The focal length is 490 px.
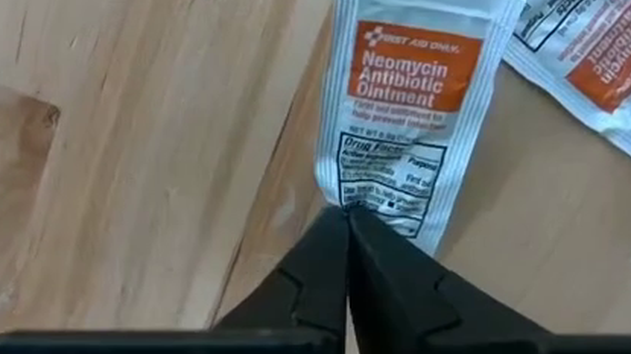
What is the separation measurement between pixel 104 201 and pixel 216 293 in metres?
0.02

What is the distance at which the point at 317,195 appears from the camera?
3.33 inches

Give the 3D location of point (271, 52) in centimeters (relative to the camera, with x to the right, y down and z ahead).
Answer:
(-0.7, -1.9, 7.2)

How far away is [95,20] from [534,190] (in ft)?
0.25

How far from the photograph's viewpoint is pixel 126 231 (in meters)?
0.08

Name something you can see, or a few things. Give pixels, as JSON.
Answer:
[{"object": "ointment packet", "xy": [409, 99]}]

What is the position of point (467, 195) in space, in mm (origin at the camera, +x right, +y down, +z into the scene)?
(26, 3, 87)

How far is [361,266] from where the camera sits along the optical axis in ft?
0.28

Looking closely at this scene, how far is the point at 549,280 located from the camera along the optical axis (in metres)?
0.09

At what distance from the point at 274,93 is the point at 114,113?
0.02 meters

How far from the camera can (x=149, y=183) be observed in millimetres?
76

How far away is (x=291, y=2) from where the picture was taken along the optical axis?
7.2 cm

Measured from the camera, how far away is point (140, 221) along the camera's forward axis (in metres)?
0.08

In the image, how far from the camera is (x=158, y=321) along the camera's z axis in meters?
0.08

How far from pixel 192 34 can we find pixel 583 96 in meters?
0.06
